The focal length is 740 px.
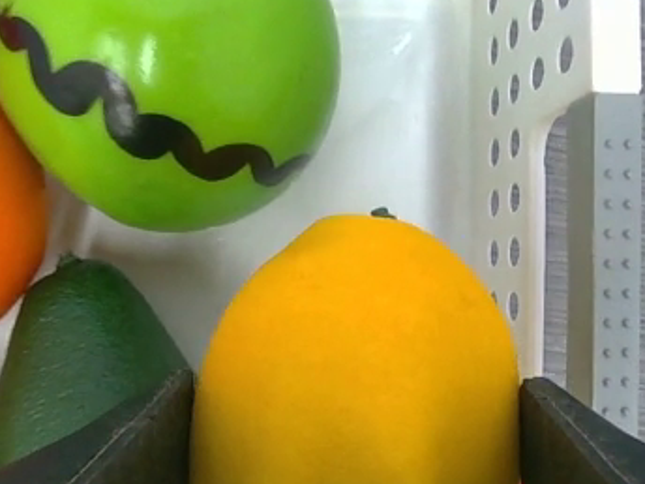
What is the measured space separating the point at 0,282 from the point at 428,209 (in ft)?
0.403

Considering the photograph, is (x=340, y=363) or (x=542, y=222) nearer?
(x=340, y=363)

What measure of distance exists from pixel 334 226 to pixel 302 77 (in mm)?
40

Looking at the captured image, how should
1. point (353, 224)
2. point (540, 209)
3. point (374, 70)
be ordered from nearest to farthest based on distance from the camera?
point (353, 224)
point (540, 209)
point (374, 70)

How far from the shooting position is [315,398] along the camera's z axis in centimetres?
11.9

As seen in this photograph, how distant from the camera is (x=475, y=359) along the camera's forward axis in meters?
0.128

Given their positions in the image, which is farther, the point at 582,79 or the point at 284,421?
the point at 582,79

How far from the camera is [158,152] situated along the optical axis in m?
0.157

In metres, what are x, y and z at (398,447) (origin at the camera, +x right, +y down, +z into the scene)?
(0.012, 0.033, 0.116)

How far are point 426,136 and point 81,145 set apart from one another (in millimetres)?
111

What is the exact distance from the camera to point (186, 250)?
0.741 ft

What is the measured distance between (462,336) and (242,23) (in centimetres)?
7.8

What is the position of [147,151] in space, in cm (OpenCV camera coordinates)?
(-3.6, -1.9, 15.7)

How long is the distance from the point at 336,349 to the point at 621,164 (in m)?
0.080

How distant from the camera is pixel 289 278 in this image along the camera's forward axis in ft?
0.440

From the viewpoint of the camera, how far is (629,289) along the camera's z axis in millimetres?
154

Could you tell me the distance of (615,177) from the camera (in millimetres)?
157

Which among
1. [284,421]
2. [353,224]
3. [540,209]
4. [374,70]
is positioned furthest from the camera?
[374,70]

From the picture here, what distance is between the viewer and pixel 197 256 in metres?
0.226

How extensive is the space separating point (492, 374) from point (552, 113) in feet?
0.253

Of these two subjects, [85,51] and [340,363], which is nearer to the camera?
[340,363]

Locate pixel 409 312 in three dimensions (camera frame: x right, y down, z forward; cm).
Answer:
(1.5, 1.2, 12.6)

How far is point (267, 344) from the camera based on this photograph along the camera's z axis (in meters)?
0.126
